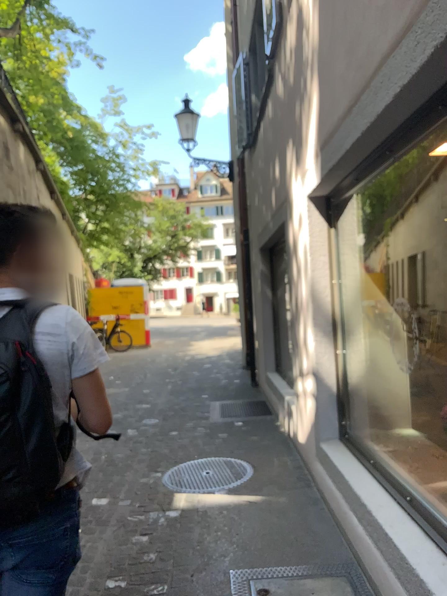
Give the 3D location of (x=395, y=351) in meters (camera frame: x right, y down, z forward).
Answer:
(0.80, 0.26, 2.35)

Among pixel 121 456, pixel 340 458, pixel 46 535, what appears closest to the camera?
pixel 46 535

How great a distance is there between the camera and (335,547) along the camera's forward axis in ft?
8.90

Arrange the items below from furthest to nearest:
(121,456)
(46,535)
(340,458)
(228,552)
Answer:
(121,456), (340,458), (228,552), (46,535)

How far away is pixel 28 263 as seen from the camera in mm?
1471

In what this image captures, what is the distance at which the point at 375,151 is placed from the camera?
234 cm

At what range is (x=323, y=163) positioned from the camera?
2818 millimetres

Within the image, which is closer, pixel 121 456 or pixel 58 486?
pixel 58 486

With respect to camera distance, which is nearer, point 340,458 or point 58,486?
point 58,486

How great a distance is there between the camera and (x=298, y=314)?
3.89 metres

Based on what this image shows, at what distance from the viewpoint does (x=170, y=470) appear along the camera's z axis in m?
4.12

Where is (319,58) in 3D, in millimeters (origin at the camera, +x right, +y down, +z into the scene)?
(538, -1356, 2865)

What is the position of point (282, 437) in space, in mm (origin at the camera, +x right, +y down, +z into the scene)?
(563, 1390, 4945)

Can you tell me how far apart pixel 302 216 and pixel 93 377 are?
2531 millimetres

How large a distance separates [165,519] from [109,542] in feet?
1.28

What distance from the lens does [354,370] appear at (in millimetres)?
3264

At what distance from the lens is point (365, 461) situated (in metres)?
2.85

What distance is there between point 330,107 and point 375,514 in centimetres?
200

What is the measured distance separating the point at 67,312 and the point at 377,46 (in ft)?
4.89

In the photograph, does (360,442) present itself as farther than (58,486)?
Yes

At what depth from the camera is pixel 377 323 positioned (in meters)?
2.52

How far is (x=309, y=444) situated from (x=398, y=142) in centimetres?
251

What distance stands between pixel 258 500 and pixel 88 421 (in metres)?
2.38
